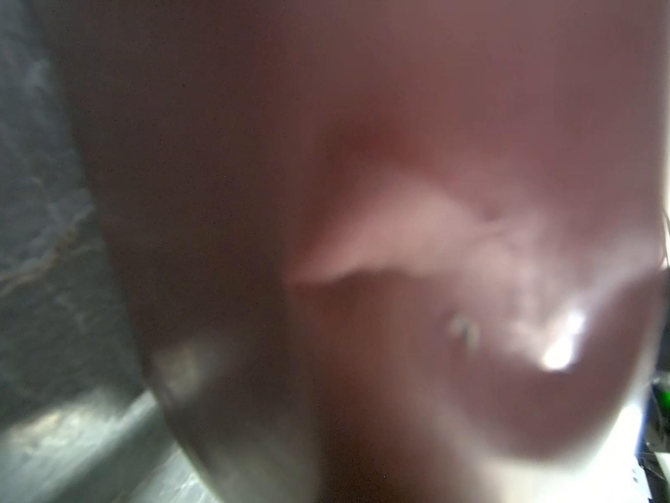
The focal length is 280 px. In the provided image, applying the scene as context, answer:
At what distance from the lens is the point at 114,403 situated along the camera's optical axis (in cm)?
6.8

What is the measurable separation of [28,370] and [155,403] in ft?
0.097

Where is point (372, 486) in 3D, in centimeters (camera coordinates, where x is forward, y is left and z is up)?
(6.0, -0.8, -4.8)

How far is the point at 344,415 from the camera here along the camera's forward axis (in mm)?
63

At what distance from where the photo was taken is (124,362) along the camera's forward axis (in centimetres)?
6.9

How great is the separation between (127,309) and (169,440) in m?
0.039

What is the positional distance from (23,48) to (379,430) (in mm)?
96

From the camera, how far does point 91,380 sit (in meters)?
0.064

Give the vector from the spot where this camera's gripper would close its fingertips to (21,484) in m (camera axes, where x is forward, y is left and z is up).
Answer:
(-0.039, 0.064, 0.011)

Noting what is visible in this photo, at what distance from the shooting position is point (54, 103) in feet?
0.182

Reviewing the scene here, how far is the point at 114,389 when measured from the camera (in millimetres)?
68

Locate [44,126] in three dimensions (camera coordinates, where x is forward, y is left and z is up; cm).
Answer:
(5.4, 5.2, 2.1)

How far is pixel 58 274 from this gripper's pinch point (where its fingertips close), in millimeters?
84

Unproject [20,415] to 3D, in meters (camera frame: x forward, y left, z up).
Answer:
(0.055, 0.058, -0.028)

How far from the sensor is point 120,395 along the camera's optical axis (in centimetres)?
6.9

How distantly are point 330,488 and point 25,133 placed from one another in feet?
0.282

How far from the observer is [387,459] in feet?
0.207

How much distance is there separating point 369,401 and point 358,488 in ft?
0.053

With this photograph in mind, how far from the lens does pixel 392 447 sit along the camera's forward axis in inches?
2.51
